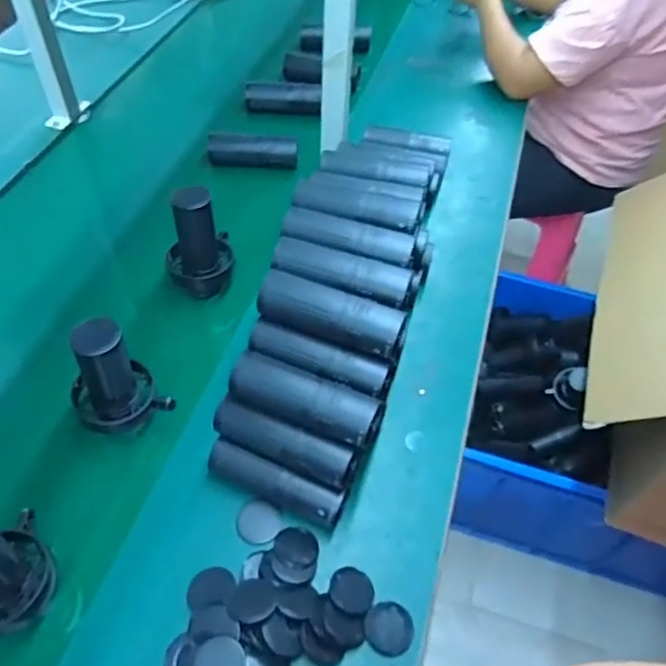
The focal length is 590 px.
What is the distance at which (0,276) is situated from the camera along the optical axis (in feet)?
3.928

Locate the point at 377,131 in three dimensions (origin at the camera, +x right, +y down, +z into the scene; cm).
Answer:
(8.2, -37.1, 109.3)

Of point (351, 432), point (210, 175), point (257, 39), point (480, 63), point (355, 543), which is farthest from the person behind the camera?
point (257, 39)

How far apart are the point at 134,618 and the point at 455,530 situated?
3.171 ft

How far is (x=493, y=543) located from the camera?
1.427m

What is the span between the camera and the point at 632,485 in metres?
1.030

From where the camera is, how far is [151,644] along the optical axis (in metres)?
0.601

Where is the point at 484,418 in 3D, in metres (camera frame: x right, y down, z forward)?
(0.337, 0.190, 1.318)

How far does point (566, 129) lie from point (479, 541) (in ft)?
3.218

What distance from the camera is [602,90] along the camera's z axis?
1313 millimetres

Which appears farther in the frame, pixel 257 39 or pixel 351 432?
pixel 257 39

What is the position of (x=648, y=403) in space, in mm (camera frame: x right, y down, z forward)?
(468, 104, 884)

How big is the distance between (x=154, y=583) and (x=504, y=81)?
1182mm

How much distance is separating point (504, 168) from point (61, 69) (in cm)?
86.5

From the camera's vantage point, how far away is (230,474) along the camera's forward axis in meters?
0.698

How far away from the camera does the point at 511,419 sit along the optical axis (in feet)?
4.399

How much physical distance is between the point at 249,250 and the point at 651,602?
47.41 inches

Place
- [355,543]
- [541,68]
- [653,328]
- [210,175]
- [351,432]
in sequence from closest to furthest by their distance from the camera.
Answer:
[351,432] < [355,543] < [653,328] < [210,175] < [541,68]

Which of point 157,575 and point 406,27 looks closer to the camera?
point 157,575

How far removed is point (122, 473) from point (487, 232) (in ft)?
2.343

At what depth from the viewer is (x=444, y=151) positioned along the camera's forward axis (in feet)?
3.530

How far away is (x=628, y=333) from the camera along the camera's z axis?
963mm

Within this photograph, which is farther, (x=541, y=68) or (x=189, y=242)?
(x=541, y=68)
